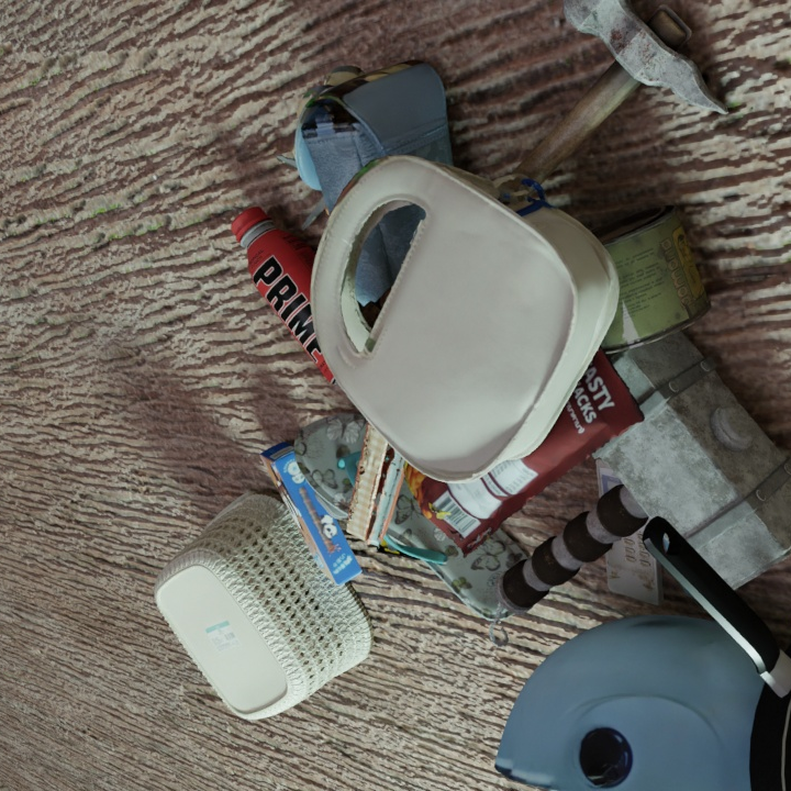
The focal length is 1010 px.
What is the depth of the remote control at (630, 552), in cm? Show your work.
Edges: (597, 460), (658, 604)
Physical size parallel to the image plane ≈ 13.2 cm
Size in the image = √((658 - 597)² + (604 - 460)²) = 156 px
Depth = focal length × physical size / size in the image = 1010 × 13.2 / 156 = 85.5 cm
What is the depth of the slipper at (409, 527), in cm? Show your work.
Edges: (294, 442), (507, 612)
Physical size parallel to the image plane ≈ 25.5 cm
Size in the image = √((507 - 294)² + (612 - 442)²) = 273 px
Depth = focal length × physical size / size in the image = 1010 × 25.5 / 273 = 94.3 cm
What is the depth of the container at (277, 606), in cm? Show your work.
Edges: (206, 525), (323, 686)
Physical size parallel to the image plane ≈ 22.9 cm
Size in the image = √((323 - 206)² + (686 - 525)²) = 199 px
Depth = focal length × physical size / size in the image = 1010 × 22.9 / 199 = 116.2 cm
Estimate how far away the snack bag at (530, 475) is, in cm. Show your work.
Edges: (425, 516), (630, 391)
Physical size parallel to the image plane ≈ 17.4 cm
Size in the image = √((630 - 425)² + (516 - 391)²) = 240 px
Depth = focal length × physical size / size in the image = 1010 × 17.4 / 240 = 73.2 cm
